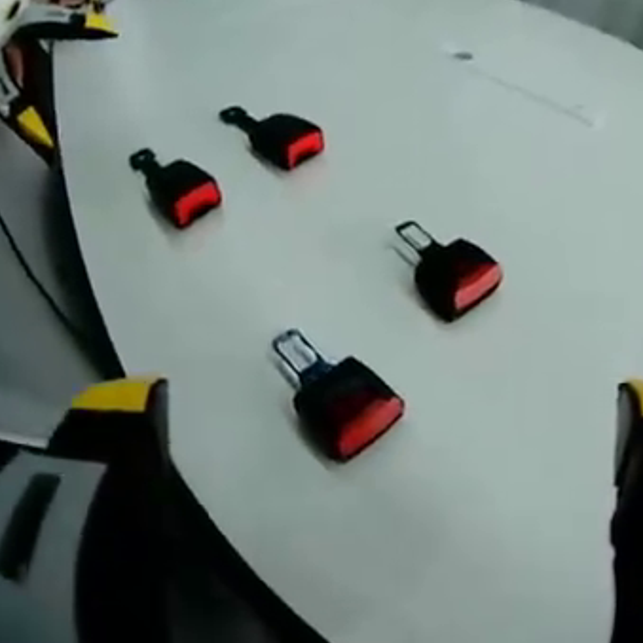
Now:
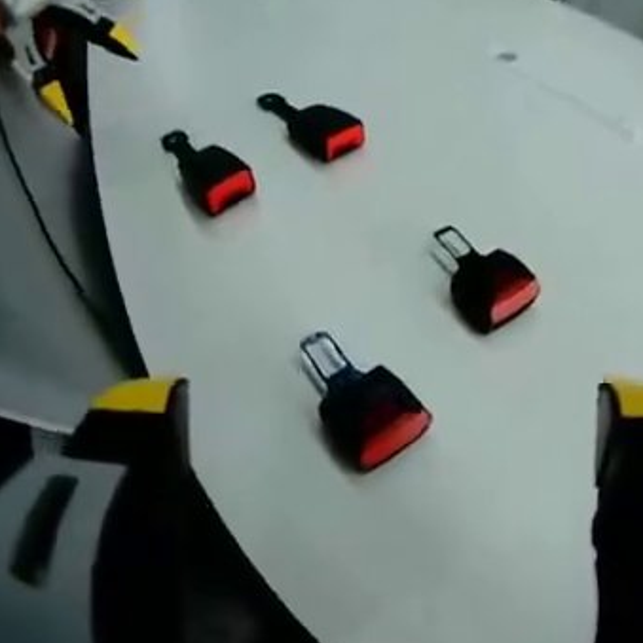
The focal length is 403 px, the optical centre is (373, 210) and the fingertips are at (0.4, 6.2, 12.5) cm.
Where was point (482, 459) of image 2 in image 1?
[458, 443]
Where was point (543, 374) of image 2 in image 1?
[511, 356]
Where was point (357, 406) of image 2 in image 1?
[330, 397]
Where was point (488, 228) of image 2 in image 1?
[448, 220]
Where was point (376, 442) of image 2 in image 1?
[351, 432]
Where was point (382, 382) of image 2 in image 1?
[353, 373]
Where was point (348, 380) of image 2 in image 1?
[319, 373]
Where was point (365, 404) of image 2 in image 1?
[337, 395]
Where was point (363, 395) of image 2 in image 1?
[335, 386]
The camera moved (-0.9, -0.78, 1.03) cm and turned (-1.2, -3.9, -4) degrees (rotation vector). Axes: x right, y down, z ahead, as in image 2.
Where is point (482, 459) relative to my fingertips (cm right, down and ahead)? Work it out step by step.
Match in image 1: (458, 443)
Lens distortion: too large to triangulate
Depth ≈ 19.5 cm
Right of the camera ≈ 6.3 cm
Down from the camera ≈ 14.5 cm
From the fingertips = (right, down, depth) - fingertips = (6.3, 14.5, 19.5) - (0.4, 6.2, 12.5) = (5.9, 8.3, 7.0) cm
Would the fingertips close on that exact spot? no
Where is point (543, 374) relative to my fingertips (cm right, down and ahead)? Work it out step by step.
Match in image 1: (511, 356)
Lens distortion: too large to triangulate
Depth ≈ 23.5 cm
Right of the camera ≈ 11.3 cm
Down from the camera ≈ 10.9 cm
From the fingertips = (right, down, depth) - fingertips = (11.3, 10.9, 23.5) - (0.4, 6.2, 12.5) = (10.9, 4.7, 11.0) cm
Would the fingertips close on that exact spot? no
